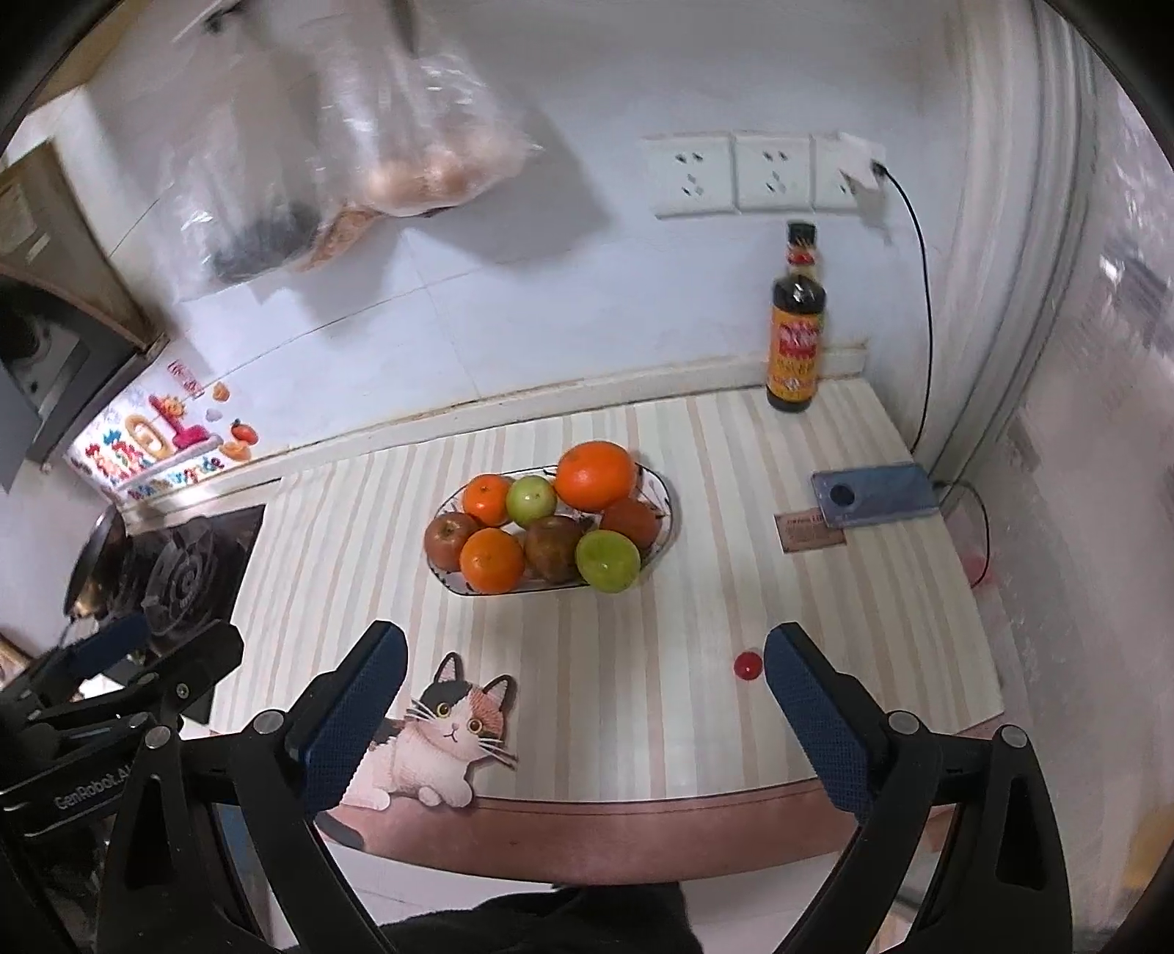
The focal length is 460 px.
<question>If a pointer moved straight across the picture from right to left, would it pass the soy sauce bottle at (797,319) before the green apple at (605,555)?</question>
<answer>Yes.</answer>
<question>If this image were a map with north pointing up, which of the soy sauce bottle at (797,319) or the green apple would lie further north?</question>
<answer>The soy sauce bottle.</answer>
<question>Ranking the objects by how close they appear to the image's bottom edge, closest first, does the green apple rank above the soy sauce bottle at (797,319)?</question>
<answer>Yes.</answer>
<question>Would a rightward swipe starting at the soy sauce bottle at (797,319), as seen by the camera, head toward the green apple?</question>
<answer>No.</answer>
